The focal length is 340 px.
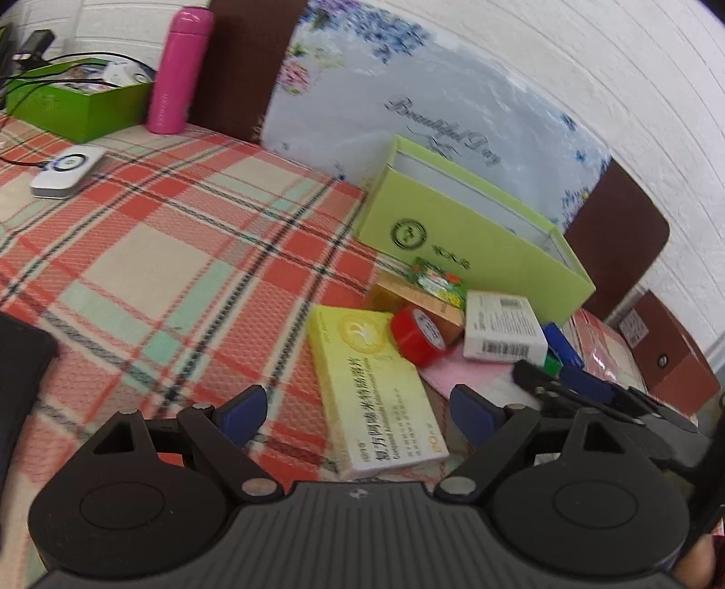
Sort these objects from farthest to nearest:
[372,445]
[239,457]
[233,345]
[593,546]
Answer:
[233,345] → [372,445] → [239,457] → [593,546]

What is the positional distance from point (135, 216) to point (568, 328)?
0.544 m

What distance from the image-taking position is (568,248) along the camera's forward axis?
0.396 meters

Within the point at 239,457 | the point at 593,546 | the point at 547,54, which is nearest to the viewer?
the point at 593,546

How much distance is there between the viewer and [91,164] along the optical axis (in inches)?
9.39

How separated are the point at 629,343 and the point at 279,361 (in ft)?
2.103

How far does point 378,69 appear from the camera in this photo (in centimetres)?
36.0

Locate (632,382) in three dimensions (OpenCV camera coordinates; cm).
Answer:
(44.8, 12.4, 40.3)

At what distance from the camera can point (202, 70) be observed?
384 mm

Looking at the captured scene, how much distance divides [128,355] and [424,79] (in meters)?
0.440

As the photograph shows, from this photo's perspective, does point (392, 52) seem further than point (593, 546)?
Yes

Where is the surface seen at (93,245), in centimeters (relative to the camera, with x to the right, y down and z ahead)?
(-20.7, -4.8, 20.1)

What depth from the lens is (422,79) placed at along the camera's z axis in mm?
361

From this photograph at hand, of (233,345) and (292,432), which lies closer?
(292,432)

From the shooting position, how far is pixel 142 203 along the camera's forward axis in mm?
256

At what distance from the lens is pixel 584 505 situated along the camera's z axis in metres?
0.045

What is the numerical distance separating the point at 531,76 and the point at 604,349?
0.425 m

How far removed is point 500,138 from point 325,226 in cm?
27.7

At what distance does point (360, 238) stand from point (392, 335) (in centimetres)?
13.5

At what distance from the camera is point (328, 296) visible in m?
0.273

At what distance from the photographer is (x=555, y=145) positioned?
377 mm

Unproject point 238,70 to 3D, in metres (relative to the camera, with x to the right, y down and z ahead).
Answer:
(-0.175, -0.346, 0.381)

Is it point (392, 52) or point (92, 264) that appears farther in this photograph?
point (392, 52)
